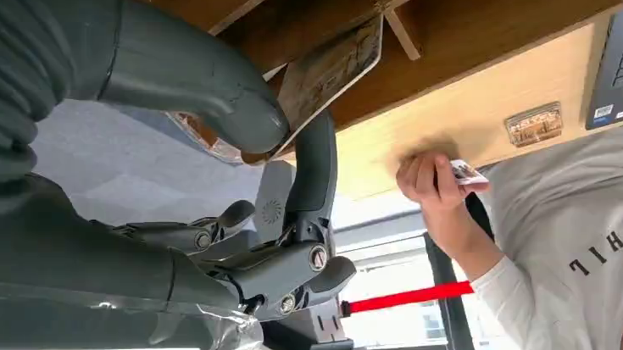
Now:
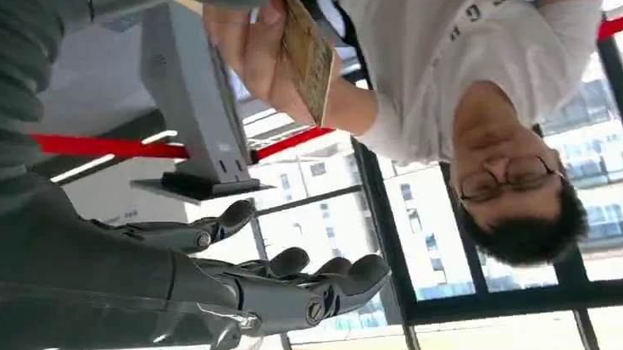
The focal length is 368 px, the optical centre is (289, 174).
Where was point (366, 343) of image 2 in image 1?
out of view
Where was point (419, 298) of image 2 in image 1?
out of view
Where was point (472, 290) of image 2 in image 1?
out of view
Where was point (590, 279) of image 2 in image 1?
out of view
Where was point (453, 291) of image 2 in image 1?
out of view
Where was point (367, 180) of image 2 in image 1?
[454, 341]
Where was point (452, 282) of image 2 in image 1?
out of view
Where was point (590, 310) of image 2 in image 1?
out of view
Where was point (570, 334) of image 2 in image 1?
out of view
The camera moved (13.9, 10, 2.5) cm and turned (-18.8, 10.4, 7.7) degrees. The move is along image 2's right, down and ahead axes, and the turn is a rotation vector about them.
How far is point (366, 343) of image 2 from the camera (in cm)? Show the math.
In image 1: out of view, so can't triangulate
Depth: about 367.5 cm
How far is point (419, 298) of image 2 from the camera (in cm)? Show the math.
In image 1: out of view, so can't triangulate
Depth: about 335.0 cm
